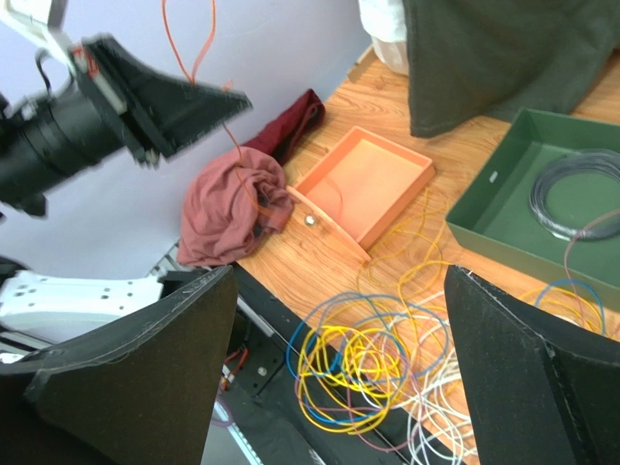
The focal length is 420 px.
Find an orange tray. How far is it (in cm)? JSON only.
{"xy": [367, 179], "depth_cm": 67.2}
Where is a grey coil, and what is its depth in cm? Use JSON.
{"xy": [596, 160], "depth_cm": 49.0}
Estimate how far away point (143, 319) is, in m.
0.098
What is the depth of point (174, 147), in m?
0.343
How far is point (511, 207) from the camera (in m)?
0.522
